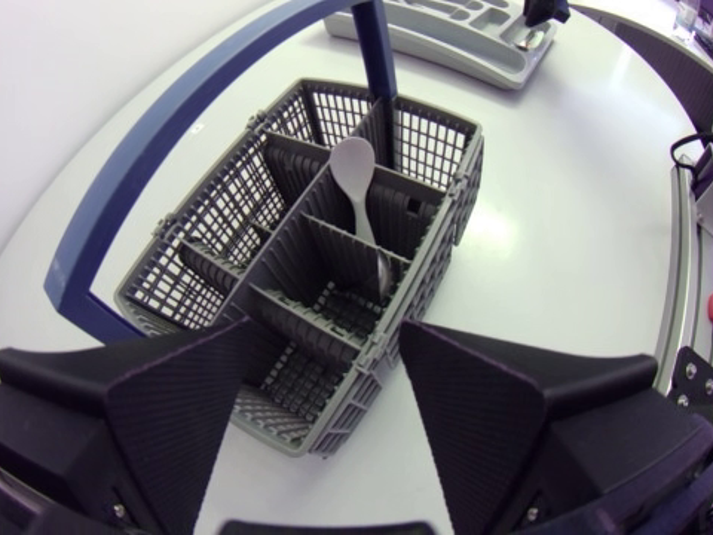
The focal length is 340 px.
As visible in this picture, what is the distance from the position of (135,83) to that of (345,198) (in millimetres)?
597

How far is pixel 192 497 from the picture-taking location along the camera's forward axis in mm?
63

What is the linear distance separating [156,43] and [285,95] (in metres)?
0.525

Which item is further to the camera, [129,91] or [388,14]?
[129,91]

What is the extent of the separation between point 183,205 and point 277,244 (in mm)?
73

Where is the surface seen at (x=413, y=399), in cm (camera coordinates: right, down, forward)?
(4.5, 10.1, 24.2)

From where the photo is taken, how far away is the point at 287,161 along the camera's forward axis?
0.774 ft

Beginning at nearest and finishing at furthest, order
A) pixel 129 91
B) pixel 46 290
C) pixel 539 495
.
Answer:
pixel 539 495
pixel 46 290
pixel 129 91

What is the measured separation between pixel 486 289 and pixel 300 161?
7.20 inches

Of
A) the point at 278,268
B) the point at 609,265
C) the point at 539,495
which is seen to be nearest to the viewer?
the point at 539,495

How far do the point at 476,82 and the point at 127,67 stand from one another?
62.5cm

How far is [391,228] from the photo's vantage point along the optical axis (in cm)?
23.0

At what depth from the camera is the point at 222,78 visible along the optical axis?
0.086 meters

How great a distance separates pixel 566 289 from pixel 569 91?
320mm

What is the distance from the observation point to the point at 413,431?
9.12 inches

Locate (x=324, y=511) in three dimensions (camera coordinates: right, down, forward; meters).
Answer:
(-0.019, 0.189, 0.209)

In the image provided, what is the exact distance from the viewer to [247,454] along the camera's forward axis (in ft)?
0.762

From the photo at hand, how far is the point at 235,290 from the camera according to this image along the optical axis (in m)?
0.167

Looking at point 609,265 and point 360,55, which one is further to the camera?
point 360,55

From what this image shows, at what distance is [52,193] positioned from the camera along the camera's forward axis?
1.332 ft

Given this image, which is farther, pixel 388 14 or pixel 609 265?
pixel 388 14

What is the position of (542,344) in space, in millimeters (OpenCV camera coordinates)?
(157, 66, 247)

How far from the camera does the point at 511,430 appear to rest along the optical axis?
0.156ft
